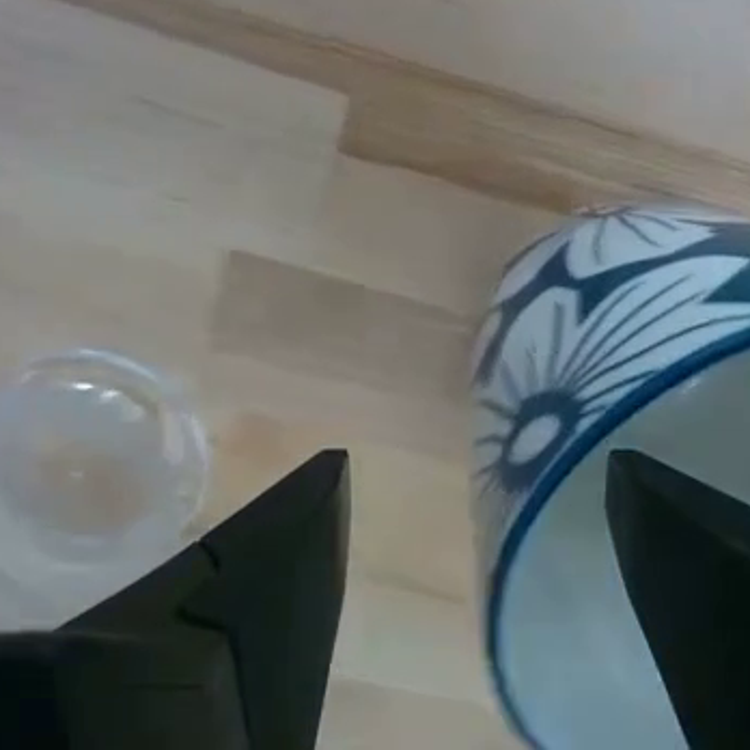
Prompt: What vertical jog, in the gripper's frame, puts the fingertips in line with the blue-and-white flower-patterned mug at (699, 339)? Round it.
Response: 3 centimeters up

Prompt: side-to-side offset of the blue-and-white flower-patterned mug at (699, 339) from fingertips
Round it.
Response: 2 centimeters to the right

